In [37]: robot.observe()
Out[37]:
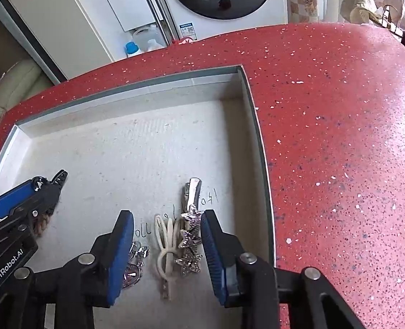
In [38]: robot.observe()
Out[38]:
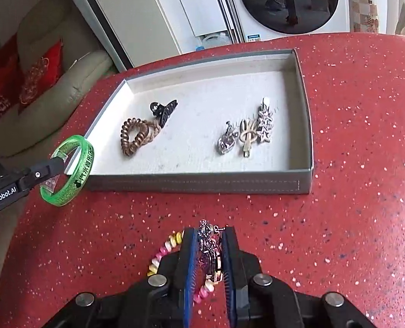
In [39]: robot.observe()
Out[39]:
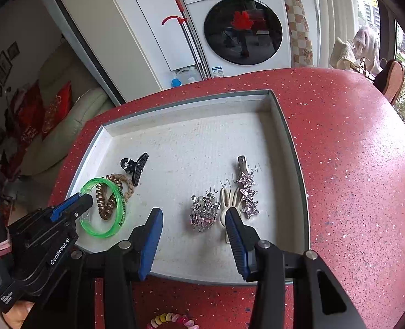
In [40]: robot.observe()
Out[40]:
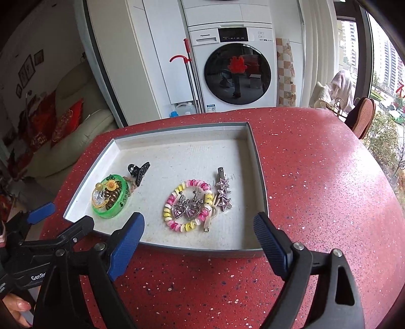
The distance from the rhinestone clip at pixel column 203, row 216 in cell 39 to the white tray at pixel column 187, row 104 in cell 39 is 15.3 centimeters.
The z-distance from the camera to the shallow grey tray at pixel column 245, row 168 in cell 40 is 21.9 centimeters.
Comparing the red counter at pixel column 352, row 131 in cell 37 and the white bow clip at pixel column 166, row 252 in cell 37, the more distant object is the red counter.
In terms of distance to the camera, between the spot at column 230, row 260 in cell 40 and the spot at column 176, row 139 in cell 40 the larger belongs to the spot at column 176, row 139 in cell 40.
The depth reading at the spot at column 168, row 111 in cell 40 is 110.3 centimeters.
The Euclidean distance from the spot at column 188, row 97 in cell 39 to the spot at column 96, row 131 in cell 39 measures 24.1 centimeters.
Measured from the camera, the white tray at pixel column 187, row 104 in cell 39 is 22.4 centimeters away.
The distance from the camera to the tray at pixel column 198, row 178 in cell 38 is 20.5 centimeters.
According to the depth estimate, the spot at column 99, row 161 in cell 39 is 25.4 centimeters from the camera.
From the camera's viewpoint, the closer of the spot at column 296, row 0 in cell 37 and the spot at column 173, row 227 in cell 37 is the spot at column 173, row 227 in cell 37.
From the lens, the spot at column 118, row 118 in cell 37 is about 21.3 centimeters away.
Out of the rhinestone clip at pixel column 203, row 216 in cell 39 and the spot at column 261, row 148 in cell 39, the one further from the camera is the spot at column 261, row 148 in cell 39.
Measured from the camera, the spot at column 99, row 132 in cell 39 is 25.9 centimeters away.
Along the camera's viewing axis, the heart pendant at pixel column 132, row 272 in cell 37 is 12.8 centimeters out.
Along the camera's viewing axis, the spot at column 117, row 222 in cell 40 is 19.5 centimeters out.
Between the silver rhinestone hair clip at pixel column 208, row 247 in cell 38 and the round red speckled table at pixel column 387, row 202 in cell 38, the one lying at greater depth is the round red speckled table.
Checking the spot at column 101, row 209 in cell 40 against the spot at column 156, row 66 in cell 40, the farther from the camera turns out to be the spot at column 156, row 66 in cell 40.
